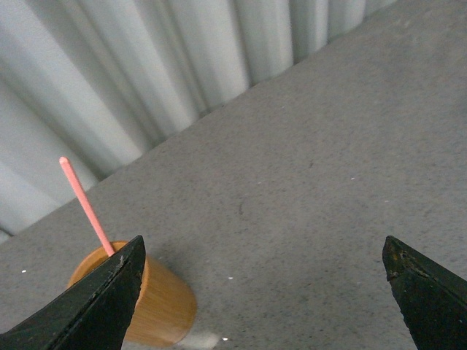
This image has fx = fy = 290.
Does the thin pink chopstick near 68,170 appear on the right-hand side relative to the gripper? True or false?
False.
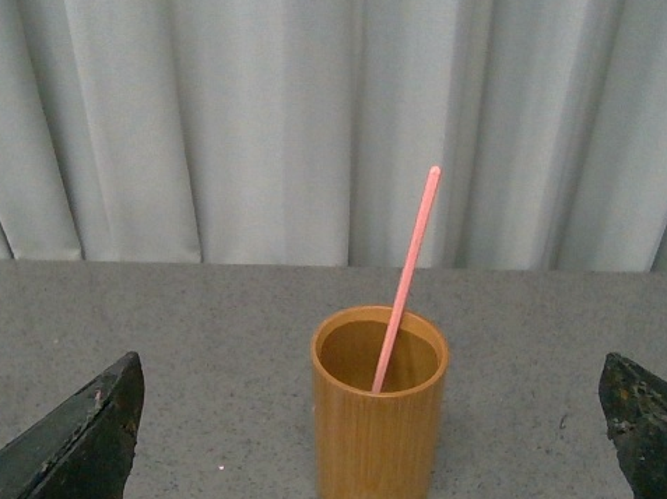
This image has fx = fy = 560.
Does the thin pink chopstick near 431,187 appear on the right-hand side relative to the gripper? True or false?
True.
